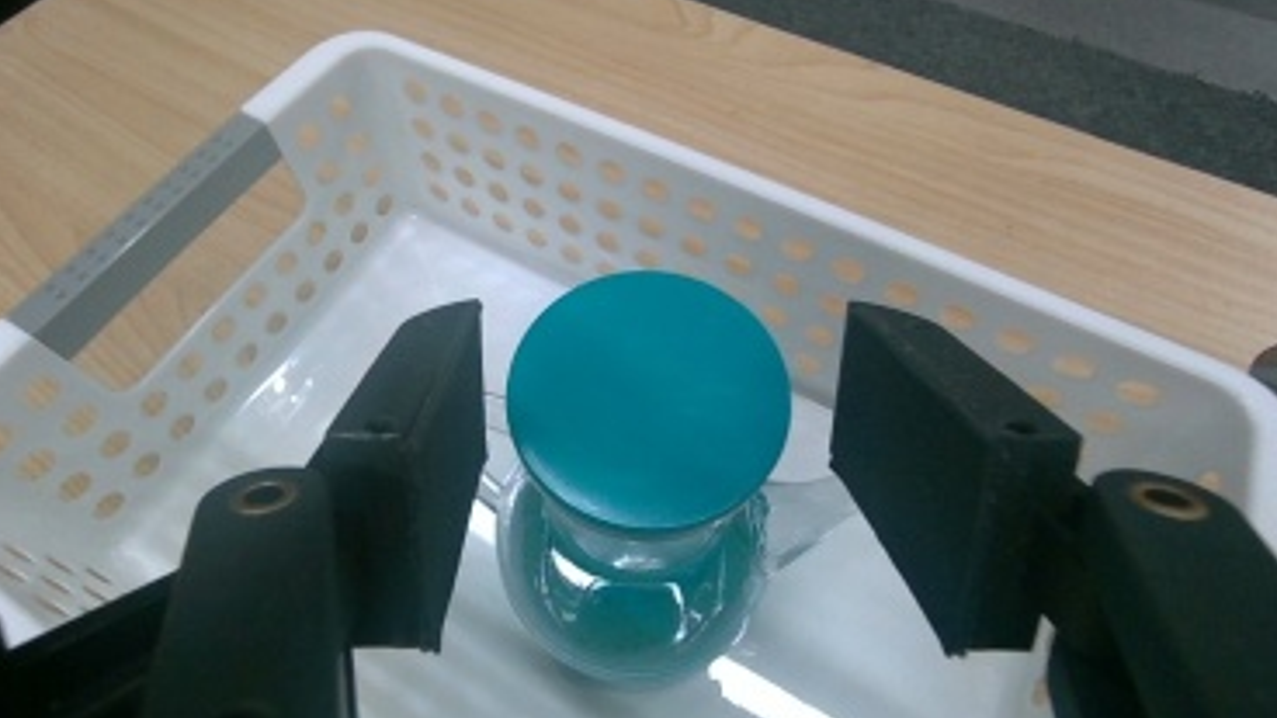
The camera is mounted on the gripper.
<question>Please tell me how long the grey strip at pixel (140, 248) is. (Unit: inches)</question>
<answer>around 3.1 inches</answer>
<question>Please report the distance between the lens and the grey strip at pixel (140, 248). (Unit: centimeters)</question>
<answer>Depth: 19.4 centimeters.</answer>
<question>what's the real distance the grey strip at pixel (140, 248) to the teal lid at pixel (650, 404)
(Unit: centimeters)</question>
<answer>roughly 16.4 centimeters</answer>
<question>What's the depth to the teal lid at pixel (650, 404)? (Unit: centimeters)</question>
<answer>8.9 centimeters, roughly.</answer>
